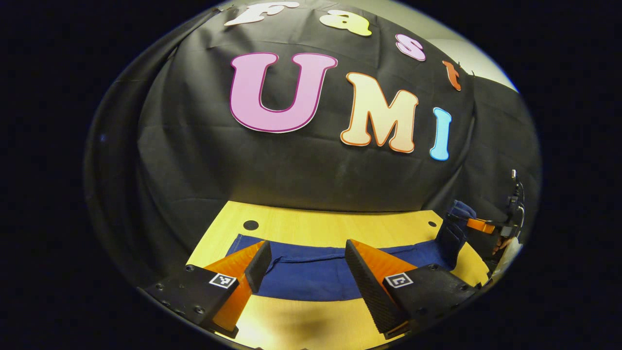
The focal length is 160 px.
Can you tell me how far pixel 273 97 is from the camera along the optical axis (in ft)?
1.260

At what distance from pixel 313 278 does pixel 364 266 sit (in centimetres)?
33.4

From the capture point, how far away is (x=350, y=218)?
624 mm

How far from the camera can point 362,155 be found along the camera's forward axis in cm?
50.9

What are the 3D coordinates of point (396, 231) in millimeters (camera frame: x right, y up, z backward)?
(370, -263, -558)

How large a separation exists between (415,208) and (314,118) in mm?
747

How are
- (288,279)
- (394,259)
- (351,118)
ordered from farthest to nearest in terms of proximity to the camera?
(351,118) → (288,279) → (394,259)

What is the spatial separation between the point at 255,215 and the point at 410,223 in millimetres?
705

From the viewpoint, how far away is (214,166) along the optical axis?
0.493m

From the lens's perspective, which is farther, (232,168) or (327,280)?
(232,168)

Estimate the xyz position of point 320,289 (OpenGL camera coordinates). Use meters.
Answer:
(0.026, -0.320, -0.296)

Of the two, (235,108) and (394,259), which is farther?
(235,108)

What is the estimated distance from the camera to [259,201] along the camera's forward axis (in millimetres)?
601

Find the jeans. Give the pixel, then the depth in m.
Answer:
(311,272), 0.350 m

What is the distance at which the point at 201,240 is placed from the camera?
14.31 inches

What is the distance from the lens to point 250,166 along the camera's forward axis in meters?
0.506

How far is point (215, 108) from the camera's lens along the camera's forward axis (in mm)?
378

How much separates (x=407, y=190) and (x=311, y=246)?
52.2 cm
